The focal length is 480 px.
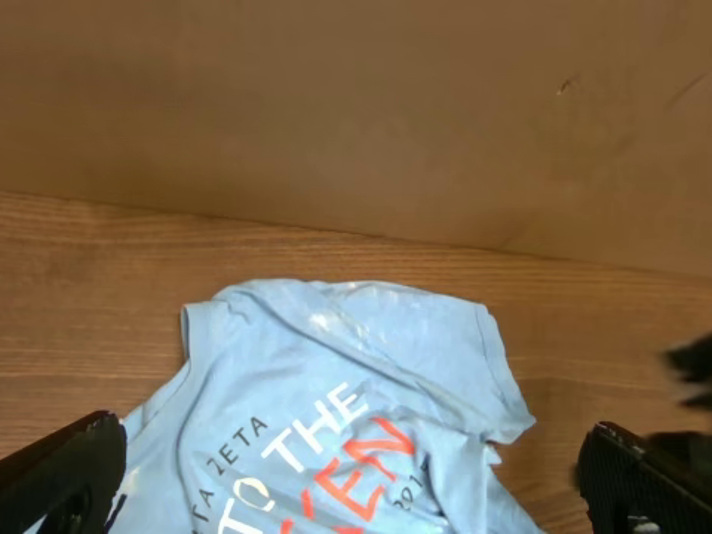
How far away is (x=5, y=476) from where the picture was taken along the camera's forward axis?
0.216 feet

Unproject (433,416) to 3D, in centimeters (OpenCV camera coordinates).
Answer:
(7.3, 13.9, 44.8)

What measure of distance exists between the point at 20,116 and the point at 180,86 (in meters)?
0.125

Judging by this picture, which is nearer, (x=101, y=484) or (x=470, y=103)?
(x=101, y=484)

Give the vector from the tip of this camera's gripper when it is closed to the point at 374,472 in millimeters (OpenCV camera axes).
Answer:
(16, 138, 307)

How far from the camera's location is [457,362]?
1.597 feet

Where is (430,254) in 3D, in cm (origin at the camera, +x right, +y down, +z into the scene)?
(8.5, -1.4, 54.9)

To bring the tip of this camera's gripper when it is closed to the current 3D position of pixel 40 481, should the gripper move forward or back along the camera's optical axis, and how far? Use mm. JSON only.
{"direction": "back", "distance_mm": 24}

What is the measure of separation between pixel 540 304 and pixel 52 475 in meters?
0.558

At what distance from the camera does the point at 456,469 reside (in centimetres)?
42.7

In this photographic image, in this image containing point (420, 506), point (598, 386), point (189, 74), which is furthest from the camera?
point (598, 386)

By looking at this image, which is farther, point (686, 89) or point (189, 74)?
point (686, 89)

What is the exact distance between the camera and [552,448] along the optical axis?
0.475 m

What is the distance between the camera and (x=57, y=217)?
1.416 ft

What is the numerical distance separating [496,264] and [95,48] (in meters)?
0.449

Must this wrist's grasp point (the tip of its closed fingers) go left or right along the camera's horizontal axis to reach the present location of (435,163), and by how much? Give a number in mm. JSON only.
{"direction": "right", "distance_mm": 70}

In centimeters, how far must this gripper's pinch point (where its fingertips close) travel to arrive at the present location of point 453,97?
30.9

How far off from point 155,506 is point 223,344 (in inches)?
5.22

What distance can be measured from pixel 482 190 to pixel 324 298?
18.5 centimetres

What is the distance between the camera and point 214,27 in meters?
0.289

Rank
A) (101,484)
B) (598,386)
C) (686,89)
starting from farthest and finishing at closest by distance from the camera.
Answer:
1. (598,386)
2. (686,89)
3. (101,484)

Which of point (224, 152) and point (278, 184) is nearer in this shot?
point (224, 152)

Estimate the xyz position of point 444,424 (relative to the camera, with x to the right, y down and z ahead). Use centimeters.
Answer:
(8.2, 14.7, 44.6)

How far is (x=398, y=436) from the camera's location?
16.67 inches

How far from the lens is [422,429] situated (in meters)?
0.432

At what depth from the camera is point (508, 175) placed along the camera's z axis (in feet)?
1.449

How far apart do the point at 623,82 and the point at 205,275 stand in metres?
0.378
